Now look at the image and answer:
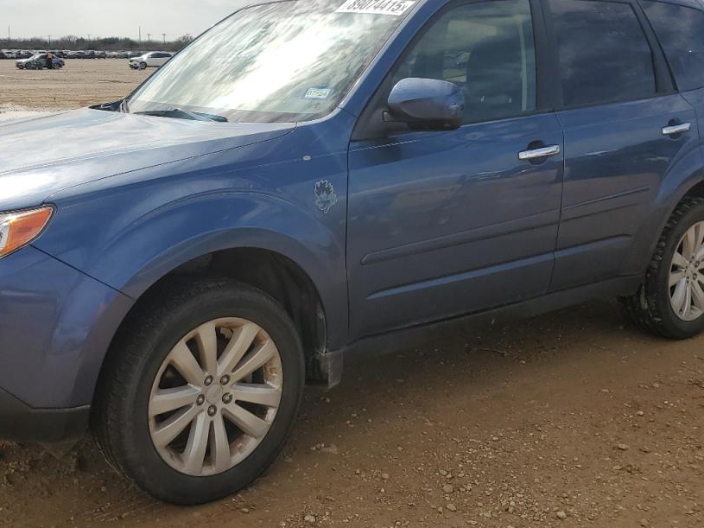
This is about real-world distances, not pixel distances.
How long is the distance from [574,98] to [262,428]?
2184 millimetres

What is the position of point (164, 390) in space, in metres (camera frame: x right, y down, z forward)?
(-0.63, 0.43, 2.92)

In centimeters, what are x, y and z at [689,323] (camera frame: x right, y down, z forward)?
(184, 32, 495)

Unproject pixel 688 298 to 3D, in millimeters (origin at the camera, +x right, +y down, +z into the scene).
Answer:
(1813, 184, 4900)

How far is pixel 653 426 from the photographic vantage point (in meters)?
3.89

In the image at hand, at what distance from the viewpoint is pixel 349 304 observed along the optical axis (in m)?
3.38

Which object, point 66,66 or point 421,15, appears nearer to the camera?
point 421,15

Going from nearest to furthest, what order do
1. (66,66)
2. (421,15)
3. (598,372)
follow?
(421,15) < (598,372) < (66,66)

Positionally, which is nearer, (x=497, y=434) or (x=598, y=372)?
(x=497, y=434)

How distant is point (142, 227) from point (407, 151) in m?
1.17

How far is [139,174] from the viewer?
9.37 feet

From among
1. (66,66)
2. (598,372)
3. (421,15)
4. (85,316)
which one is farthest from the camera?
(66,66)

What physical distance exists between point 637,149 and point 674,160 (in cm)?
31

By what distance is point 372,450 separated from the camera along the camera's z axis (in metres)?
3.57

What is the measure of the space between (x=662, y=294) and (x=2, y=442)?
3.35 metres

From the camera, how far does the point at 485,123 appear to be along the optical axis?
378 centimetres

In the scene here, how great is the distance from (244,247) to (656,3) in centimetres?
296

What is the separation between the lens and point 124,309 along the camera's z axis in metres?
2.74

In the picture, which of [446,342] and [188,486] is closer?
[188,486]

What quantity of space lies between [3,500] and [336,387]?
64.3 inches

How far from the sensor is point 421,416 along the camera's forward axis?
389 centimetres

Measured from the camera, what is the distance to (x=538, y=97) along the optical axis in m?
4.03

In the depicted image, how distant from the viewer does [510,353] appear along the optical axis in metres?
4.70
